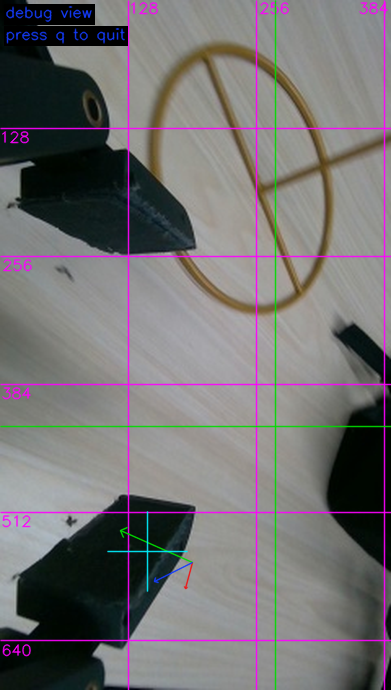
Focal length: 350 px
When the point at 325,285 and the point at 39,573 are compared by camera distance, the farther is the point at 325,285.
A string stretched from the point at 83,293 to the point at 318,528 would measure 26.5cm.
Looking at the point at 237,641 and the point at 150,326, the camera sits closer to the point at 150,326.
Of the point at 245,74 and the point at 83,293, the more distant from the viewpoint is the point at 245,74.
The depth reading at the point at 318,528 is 29.1cm.
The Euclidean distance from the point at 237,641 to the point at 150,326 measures 22.5cm.
